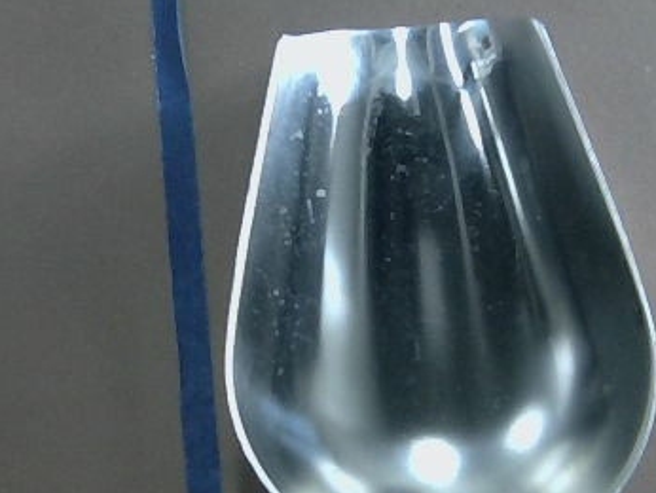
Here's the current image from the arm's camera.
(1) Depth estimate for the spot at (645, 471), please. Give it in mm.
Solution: The spot at (645, 471) sits about 236mm away.
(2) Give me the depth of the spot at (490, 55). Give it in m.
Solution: Somewhere near 0.252m.
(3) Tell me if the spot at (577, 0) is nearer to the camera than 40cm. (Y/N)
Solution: Y
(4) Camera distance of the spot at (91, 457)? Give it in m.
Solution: The depth is 0.244m.
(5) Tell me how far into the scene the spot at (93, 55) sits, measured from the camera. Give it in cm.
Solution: It's about 26.3cm away.
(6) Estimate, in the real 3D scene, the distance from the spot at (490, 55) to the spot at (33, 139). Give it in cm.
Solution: Looks like 13.5cm.
